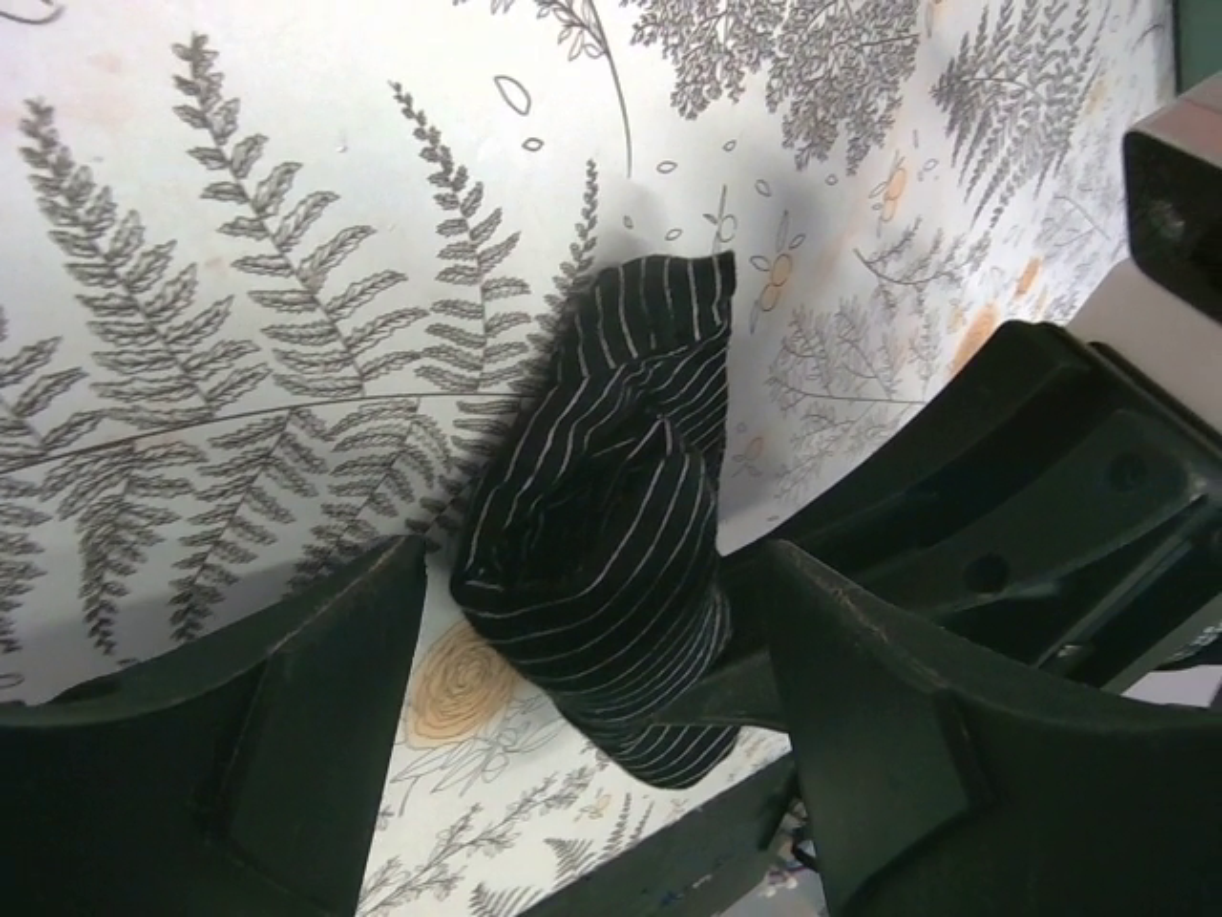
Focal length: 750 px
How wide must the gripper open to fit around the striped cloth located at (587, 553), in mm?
51 mm
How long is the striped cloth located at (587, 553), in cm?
10.2 cm
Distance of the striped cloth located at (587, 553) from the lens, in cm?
14.4 cm
